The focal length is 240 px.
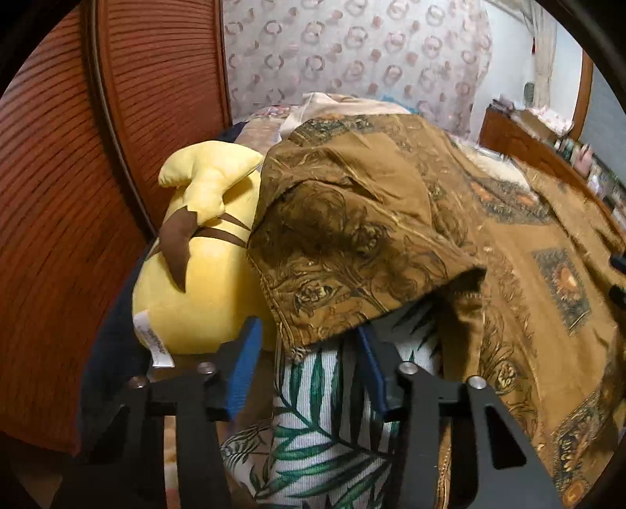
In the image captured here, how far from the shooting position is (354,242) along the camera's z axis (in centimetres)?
12.8

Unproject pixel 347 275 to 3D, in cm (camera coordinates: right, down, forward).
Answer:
(2.2, 0.6, 12.6)

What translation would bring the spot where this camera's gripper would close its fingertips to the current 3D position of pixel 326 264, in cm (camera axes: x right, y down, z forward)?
(1.2, -3.4, 0.7)

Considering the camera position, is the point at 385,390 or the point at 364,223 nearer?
the point at 385,390

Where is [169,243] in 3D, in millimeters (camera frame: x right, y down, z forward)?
(-151, -22, 237)

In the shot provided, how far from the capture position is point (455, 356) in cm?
10.0

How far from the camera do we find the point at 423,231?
114mm

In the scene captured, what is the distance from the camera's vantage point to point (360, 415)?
0.311 ft

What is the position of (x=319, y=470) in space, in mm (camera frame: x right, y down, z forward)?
(6, 93, 79)

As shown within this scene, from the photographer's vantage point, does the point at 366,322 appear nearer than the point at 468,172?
Yes

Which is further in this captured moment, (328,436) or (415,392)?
(328,436)

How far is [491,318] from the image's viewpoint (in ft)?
0.36

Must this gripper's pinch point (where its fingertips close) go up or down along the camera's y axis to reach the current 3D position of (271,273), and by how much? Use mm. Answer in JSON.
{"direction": "up", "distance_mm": 28}

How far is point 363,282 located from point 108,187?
63.4 cm

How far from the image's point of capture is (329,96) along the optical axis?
286 millimetres

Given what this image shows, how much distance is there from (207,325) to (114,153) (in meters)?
0.53

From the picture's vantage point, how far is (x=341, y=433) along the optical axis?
0.09 meters

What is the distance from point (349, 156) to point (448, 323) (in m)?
0.14

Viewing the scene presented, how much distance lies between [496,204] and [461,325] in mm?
188

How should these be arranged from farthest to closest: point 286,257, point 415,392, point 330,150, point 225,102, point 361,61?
point 361,61 → point 225,102 → point 330,150 → point 286,257 → point 415,392

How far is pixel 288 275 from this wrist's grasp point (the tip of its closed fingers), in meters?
0.04

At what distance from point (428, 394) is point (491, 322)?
0.08 meters

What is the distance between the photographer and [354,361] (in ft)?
0.37

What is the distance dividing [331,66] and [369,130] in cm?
184.4

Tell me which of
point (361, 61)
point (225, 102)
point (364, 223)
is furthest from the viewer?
point (361, 61)

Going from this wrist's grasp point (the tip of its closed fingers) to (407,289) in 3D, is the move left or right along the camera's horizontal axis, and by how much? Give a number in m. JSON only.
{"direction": "right", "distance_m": 0.047}

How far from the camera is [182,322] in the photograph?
0.23 metres
